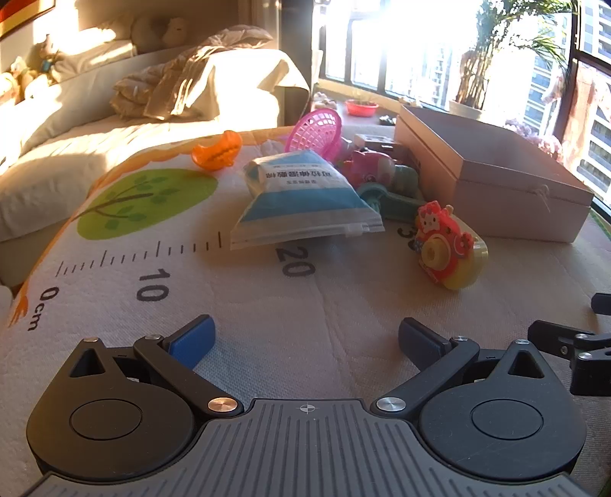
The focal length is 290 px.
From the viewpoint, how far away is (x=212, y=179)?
0.956 feet

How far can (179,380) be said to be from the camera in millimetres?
67

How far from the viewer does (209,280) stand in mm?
181

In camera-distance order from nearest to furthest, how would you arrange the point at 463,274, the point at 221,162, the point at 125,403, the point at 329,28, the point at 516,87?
1. the point at 125,403
2. the point at 463,274
3. the point at 221,162
4. the point at 516,87
5. the point at 329,28

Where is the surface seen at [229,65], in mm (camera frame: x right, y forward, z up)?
(-232, 712, 564)

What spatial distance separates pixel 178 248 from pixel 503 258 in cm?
26.8

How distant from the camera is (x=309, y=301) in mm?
172

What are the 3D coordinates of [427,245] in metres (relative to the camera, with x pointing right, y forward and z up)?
(0.081, 0.179, 0.005)

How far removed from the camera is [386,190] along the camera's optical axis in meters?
0.23

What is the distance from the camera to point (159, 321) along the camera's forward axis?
15.3 centimetres

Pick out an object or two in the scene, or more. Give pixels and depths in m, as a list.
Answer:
- orange clip [216,151]: 0.299 m
- pink toy basket [317,130]: 0.306 m
- blue-and-white packet [302,195]: 0.189 m

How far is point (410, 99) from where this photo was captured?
2443 mm

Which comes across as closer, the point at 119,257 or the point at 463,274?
the point at 463,274

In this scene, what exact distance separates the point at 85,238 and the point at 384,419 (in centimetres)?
28.0

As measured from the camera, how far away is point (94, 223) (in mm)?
229

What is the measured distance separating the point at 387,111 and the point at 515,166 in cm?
273.6

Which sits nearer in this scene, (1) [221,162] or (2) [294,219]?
(2) [294,219]

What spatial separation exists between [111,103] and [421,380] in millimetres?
1307
